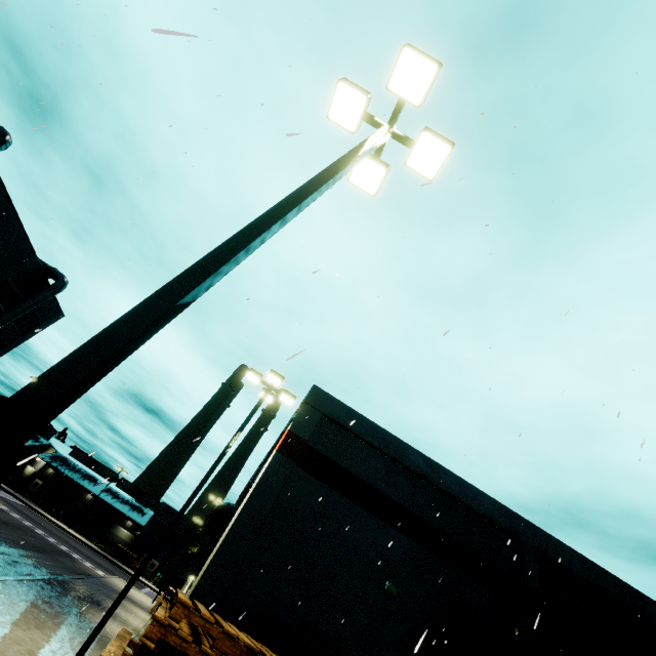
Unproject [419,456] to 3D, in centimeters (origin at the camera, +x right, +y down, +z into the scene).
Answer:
(413, 580, 1478)

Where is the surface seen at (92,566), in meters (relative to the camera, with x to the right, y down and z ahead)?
(-22.79, 23.09, 31.78)

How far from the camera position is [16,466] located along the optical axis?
2931 centimetres

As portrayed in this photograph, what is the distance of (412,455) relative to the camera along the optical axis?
14695 millimetres

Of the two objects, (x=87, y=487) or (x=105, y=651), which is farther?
(x=87, y=487)

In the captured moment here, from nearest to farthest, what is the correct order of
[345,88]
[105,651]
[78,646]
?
[105,651]
[345,88]
[78,646]

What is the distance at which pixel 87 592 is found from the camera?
1838 cm

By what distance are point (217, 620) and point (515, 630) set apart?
13755 millimetres

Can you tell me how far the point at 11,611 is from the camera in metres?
9.95

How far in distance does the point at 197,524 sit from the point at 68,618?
57.3 metres

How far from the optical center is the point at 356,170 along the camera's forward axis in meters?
6.87

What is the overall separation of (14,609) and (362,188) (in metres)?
16.1

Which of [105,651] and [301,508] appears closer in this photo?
[105,651]

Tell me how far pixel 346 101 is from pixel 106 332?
6.11 m

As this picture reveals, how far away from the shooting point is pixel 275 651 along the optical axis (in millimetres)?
9758

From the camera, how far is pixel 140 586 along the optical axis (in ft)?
135

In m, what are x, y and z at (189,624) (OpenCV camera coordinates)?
(-1.85, 3.95, 4.37)

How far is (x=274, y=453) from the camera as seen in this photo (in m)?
12.8

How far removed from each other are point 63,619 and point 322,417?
39.0ft

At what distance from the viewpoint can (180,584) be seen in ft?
164

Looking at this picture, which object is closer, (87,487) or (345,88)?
(345,88)

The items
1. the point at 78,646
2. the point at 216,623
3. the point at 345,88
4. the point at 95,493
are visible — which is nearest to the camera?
the point at 216,623

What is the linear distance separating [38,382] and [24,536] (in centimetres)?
3406
